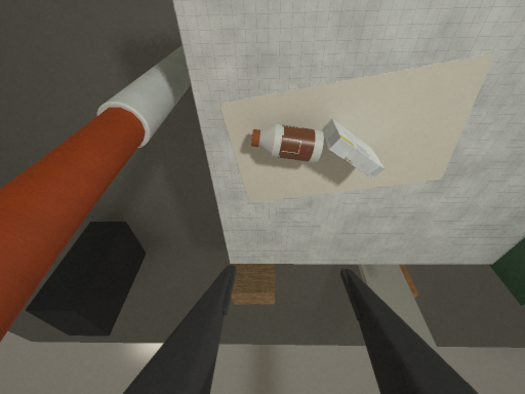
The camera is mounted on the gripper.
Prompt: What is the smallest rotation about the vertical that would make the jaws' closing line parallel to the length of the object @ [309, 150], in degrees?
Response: about 9 deg

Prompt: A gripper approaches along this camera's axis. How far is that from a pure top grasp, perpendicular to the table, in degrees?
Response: about 43 deg

